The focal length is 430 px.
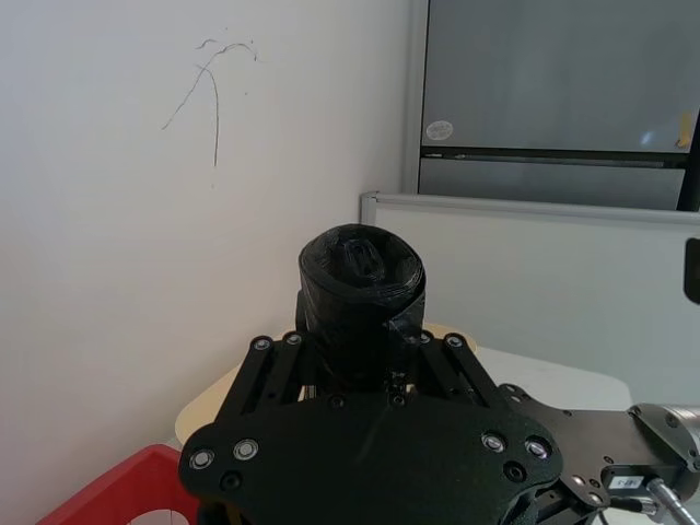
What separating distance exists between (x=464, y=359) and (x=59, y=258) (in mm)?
371

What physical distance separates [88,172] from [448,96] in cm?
91.9

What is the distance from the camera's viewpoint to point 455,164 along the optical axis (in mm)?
1122

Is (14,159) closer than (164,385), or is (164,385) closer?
(14,159)

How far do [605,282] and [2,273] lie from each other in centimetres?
85.2

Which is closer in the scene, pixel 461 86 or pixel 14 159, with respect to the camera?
pixel 14 159

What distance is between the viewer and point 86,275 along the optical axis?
39.5 centimetres

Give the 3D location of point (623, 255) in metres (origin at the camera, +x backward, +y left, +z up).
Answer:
(-0.748, -0.478, 0.021)

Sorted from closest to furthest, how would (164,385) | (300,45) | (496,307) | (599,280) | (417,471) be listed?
(417,471) → (164,385) → (300,45) → (599,280) → (496,307)

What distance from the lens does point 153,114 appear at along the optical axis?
17.19 inches

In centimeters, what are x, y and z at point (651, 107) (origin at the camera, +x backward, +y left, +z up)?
(-93.7, -66.0, 35.1)

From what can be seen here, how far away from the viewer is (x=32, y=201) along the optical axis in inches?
13.60

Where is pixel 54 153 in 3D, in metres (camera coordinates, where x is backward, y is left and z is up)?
(-0.355, 0.246, 0.095)

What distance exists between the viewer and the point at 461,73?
1.060 meters

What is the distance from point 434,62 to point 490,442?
3.730 feet

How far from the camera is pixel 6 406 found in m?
0.348

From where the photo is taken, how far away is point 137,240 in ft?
1.443

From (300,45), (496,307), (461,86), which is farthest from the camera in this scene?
(461,86)

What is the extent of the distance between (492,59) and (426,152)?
10.49 inches

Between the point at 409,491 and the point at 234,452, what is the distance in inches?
1.60

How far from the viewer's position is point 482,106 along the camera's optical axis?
41.76 inches

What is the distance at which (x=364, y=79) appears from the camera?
85.9 cm

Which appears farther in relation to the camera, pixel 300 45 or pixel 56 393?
pixel 300 45
